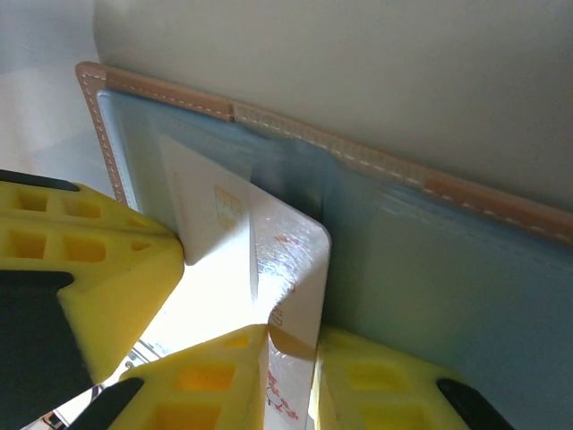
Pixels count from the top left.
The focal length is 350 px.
Tell me how far into the scene the spot at pixel (x=311, y=118) sits, measured from the camera.
Options: 1 cm | 3 cm | 7 cm | 15 cm

7 cm

What's the spatial distance between the spot at pixel (x=219, y=28) and the spot at pixel (x=30, y=331)?
Options: 2 cm | 8 cm | 1 cm | 4 cm

8 cm

Where along the depth axis is the spot at pixel (x=41, y=229), counting from the camera?
Options: 9 cm | 18 cm

9 cm

What's the distance to the spot at pixel (x=260, y=150) from the camera position?
Options: 3 cm | 5 cm | 7 cm | 2 cm

7 cm

How much distance separates the camera from the spot at pixel (x=219, y=28)?
Options: 20 cm | 7 cm | 10 cm | 14 cm

7 cm

